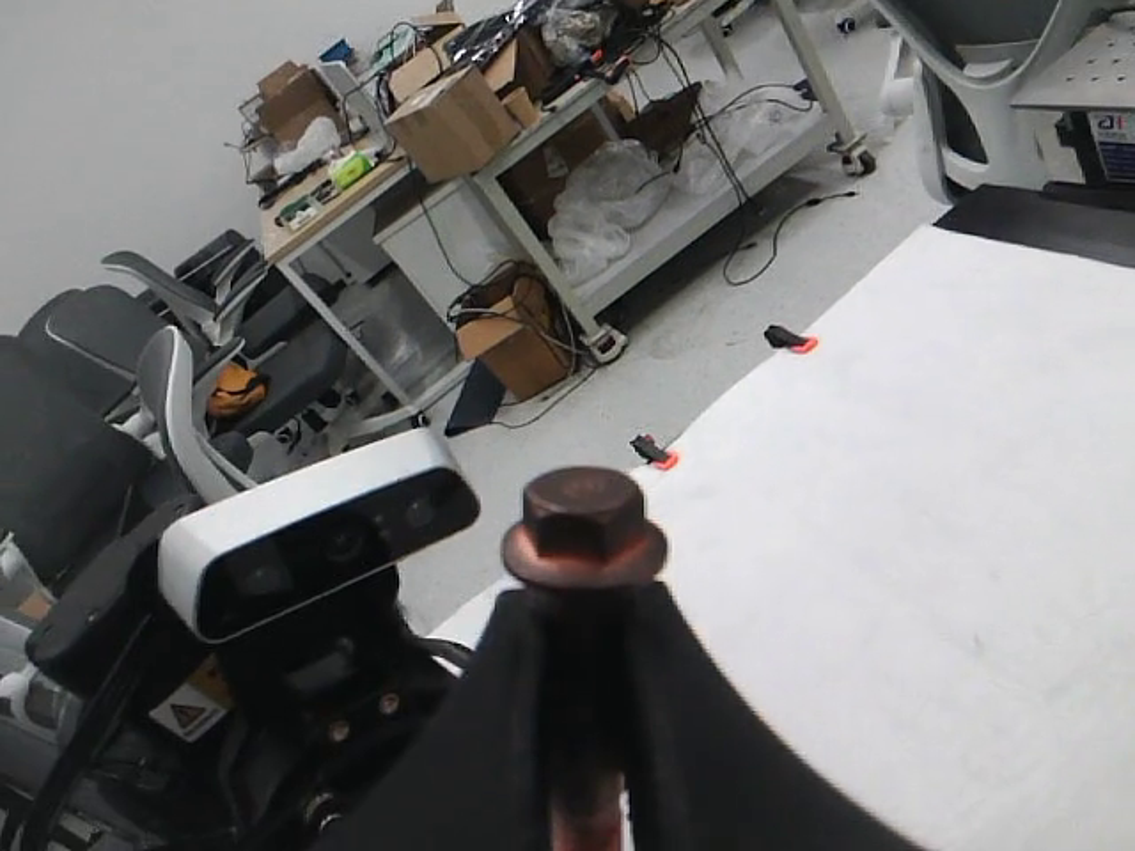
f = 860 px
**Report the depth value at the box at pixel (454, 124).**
~2021 millimetres

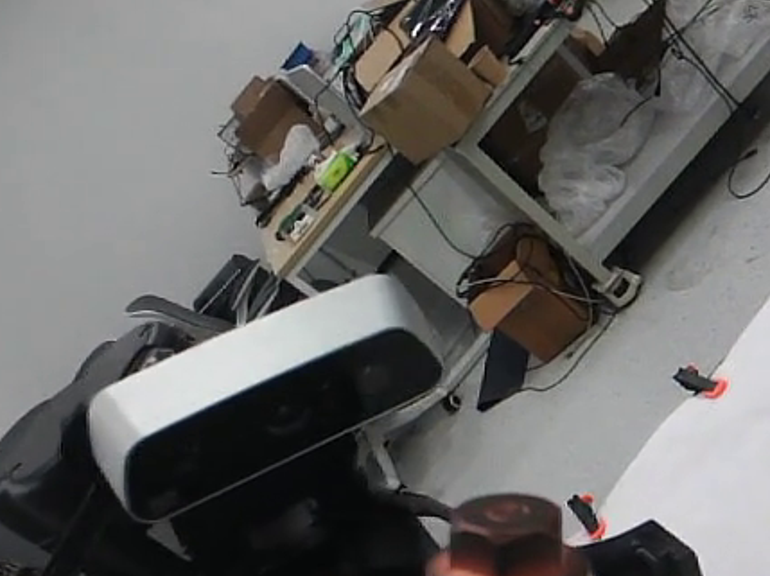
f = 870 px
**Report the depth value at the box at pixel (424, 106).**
~2053 millimetres

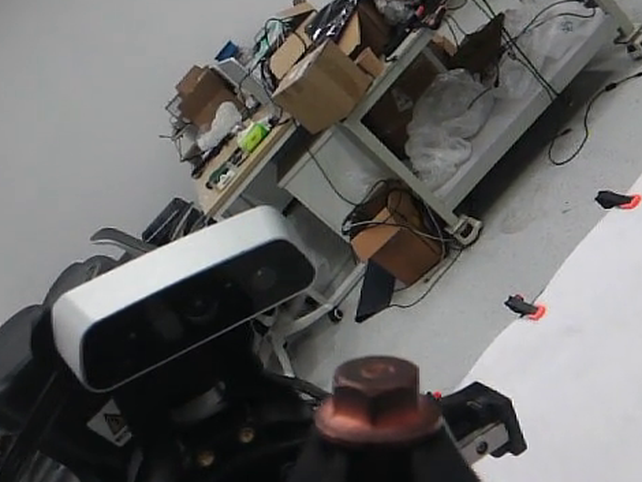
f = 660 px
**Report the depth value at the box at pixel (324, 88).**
~2070 millimetres

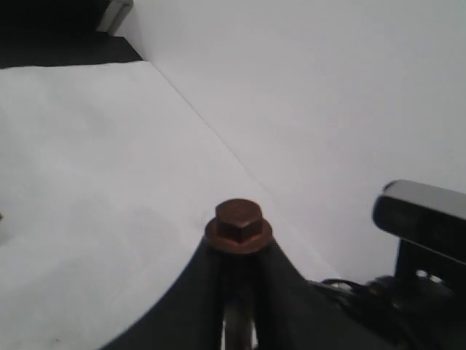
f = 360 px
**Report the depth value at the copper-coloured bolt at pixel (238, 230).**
~100 millimetres

